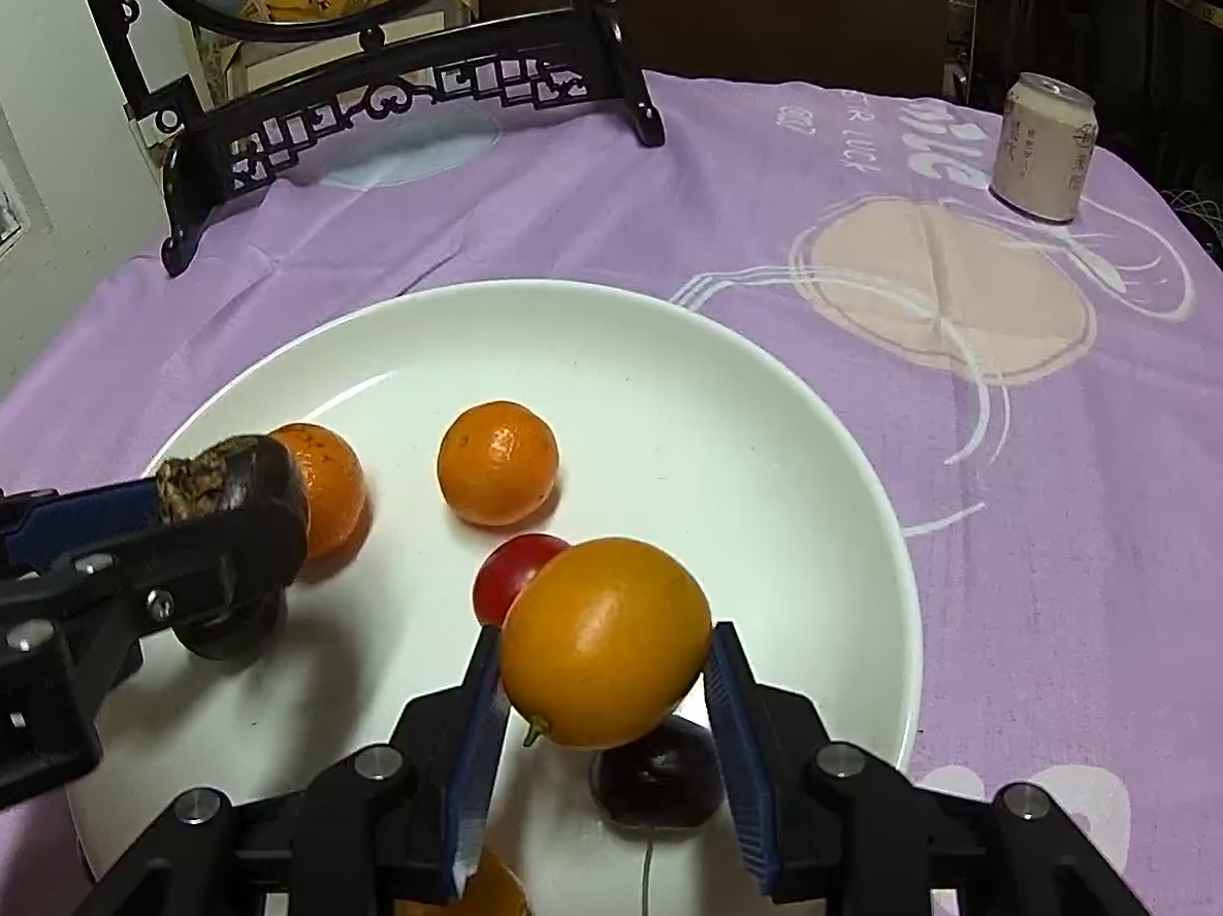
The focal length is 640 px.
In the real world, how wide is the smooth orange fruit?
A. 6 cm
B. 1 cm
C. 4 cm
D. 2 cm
C

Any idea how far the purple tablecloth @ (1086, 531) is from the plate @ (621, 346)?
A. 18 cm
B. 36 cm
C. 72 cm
A

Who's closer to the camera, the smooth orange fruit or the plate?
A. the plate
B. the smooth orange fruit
B

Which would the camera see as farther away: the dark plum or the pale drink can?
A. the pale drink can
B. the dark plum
A

